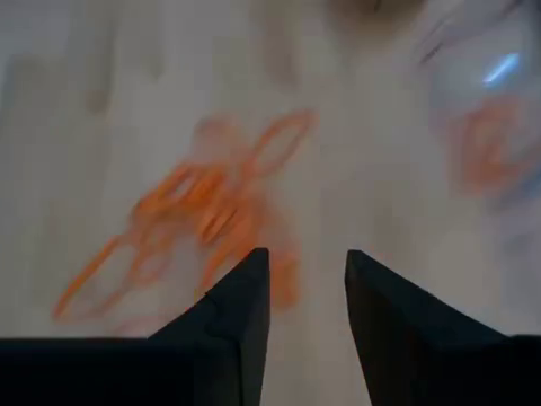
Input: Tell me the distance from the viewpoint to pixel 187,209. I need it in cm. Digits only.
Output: 28.7
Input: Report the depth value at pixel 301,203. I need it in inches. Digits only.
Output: 12.4
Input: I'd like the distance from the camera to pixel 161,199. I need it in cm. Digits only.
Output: 28.8
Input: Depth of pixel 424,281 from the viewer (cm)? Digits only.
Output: 31.0
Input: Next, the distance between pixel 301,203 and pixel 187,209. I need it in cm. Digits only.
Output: 9.5
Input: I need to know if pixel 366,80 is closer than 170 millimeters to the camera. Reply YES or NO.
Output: NO
